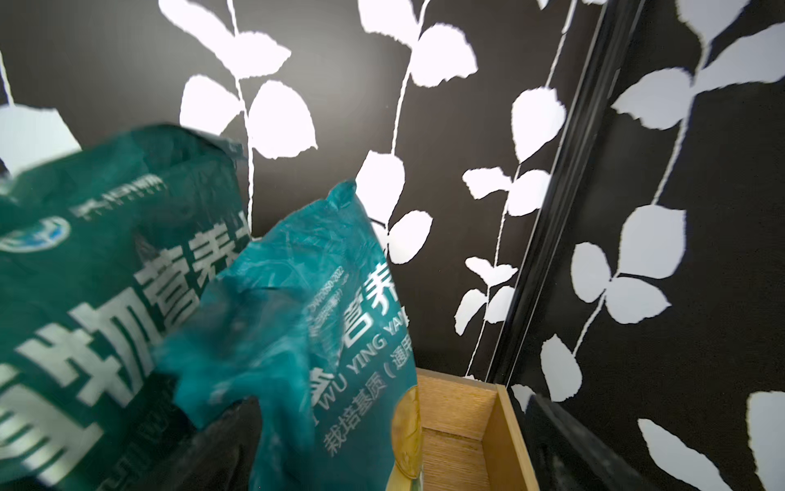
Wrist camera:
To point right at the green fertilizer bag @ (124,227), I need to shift 0.111 m to the left and 0.046 m up.
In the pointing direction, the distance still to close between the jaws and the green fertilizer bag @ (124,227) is 0.042 m.
